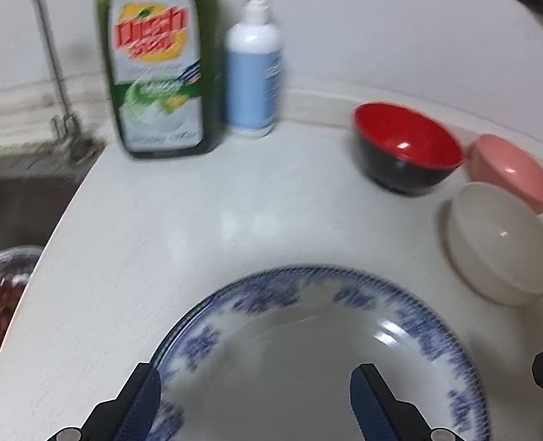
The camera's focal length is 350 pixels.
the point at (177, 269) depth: 25.3 centimetres
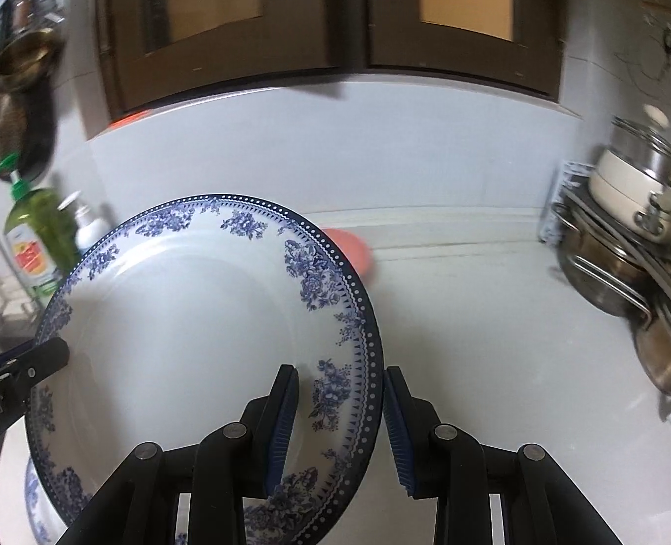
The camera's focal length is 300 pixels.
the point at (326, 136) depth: 34.8 centimetres
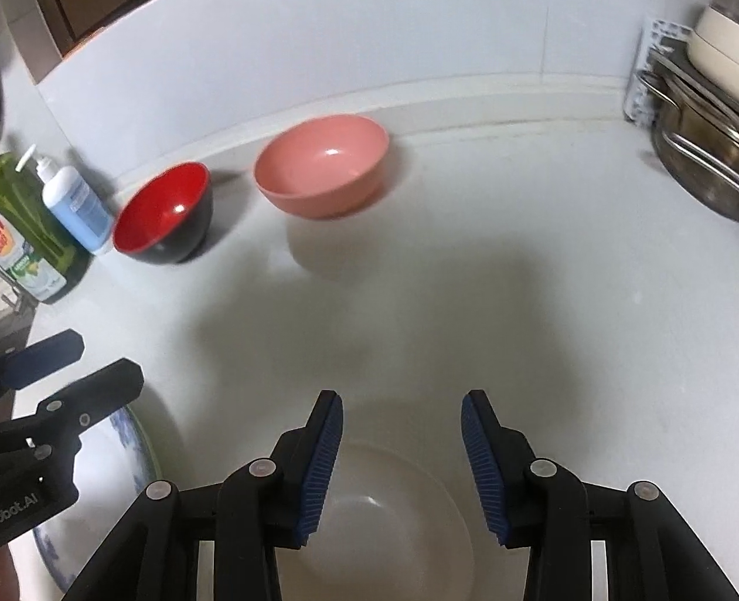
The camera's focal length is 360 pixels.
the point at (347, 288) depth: 27.8 centimetres
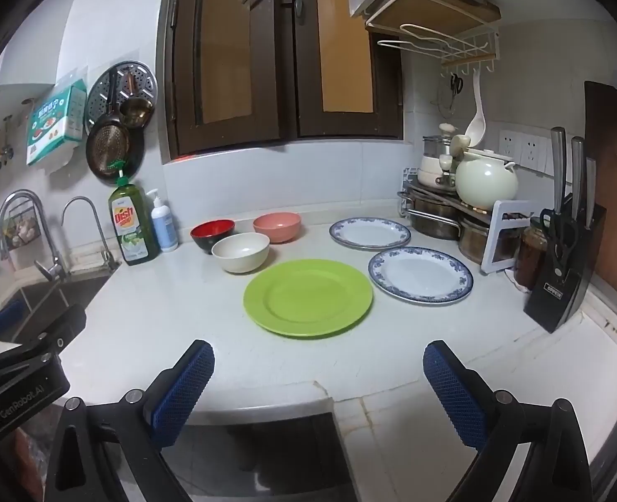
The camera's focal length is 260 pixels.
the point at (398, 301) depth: 40.5 centimetres
